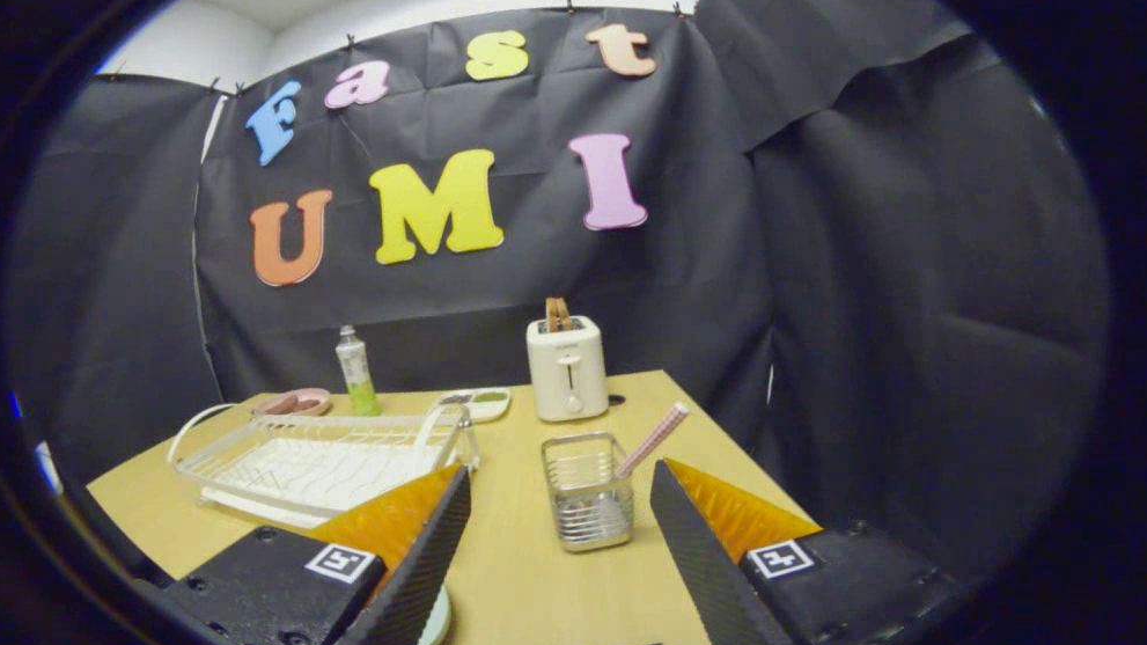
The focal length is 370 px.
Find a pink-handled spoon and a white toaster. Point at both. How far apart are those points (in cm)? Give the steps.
Pink-handled spoon: pixel (654, 439), depth ~ 25.8 cm
White toaster: pixel (566, 367), depth ~ 58.7 cm
Offset across the image ~ 6.5 cm
Depth offset = 58.7 - 25.8 = 32.9 cm
Straight-line distance = sqrt(offset across the image**2 + depth offset**2) = sqrt(6.5**2 + 32.9**2) = 33.5 cm
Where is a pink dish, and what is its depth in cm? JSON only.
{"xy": [298, 402], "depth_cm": 73.3}
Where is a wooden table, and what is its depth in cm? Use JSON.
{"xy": [529, 594], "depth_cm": 21.9}
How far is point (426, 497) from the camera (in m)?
0.11
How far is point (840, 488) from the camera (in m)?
0.55
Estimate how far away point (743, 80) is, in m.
0.64
